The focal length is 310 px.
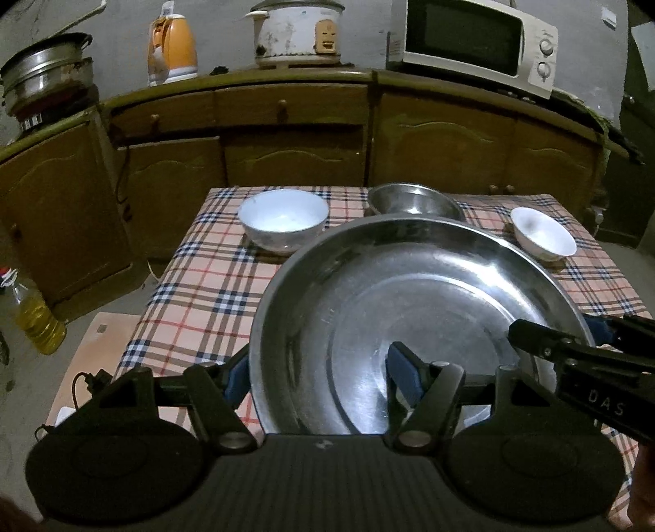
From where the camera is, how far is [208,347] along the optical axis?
0.326 m

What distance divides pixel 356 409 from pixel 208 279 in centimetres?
32.3

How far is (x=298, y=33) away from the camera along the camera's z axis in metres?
0.631

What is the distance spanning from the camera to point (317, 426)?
0.136 metres

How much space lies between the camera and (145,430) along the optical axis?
58 millimetres

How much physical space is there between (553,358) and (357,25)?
1.212 metres

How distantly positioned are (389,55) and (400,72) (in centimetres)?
21.8

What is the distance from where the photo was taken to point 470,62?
58.7cm

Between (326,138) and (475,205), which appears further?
(326,138)

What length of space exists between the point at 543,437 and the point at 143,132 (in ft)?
3.173

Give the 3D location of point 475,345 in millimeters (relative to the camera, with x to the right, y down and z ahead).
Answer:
(97, 43, 178)

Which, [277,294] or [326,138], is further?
[326,138]

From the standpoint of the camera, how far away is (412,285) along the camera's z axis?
20.4 cm

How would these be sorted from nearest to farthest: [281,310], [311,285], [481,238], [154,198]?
1. [281,310]
2. [311,285]
3. [481,238]
4. [154,198]

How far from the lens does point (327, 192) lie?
2.021 ft

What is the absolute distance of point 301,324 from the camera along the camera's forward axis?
173mm

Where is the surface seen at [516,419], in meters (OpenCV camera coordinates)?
(0.049, 0.036, 0.061)
